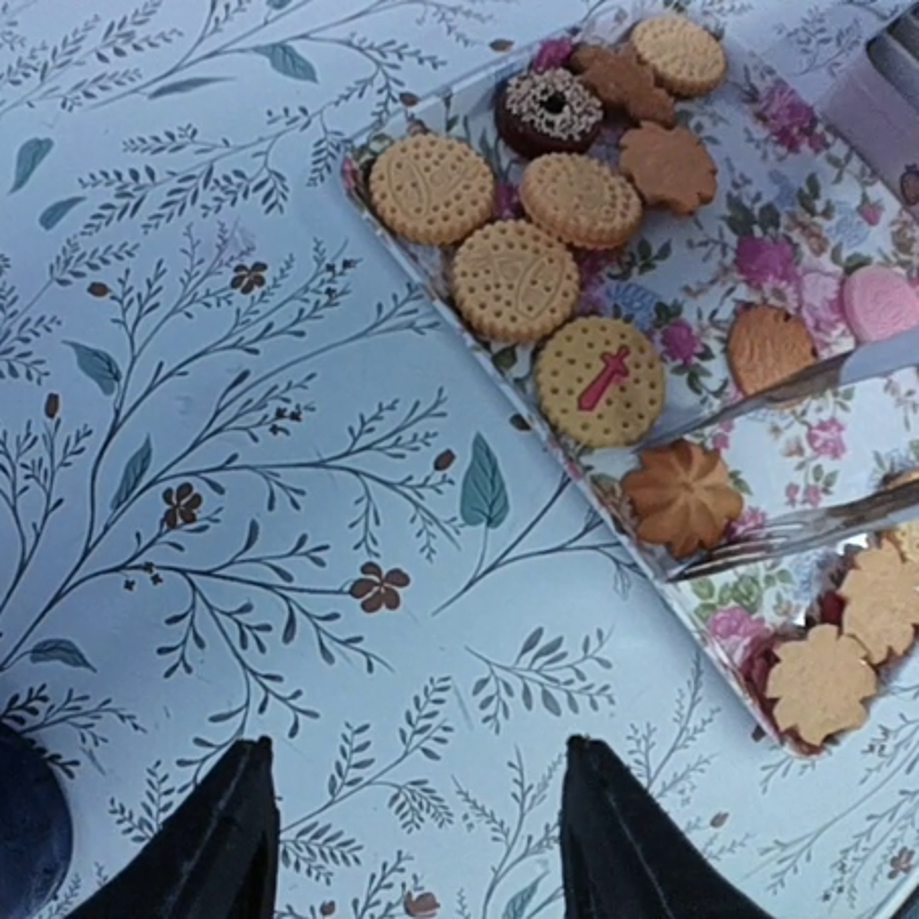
Q: If the cookies stays put and the flower-shaped cookie is nudged so they touch, which way is the flower-shaped cookie nudged, left or right, as the camera sees it?
[A] left
[B] right
A: A
Q: Turn this photo 90° to the right: does the cookies end up below or above the flower-shaped cookie?
[A] below
[B] above
A: B
Q: If pixel rows were numbered from the bottom of the photo upward, which of the cookies or the flower-shaped cookie would sit on a higher-numbered row?
[A] the flower-shaped cookie
[B] the cookies
A: B
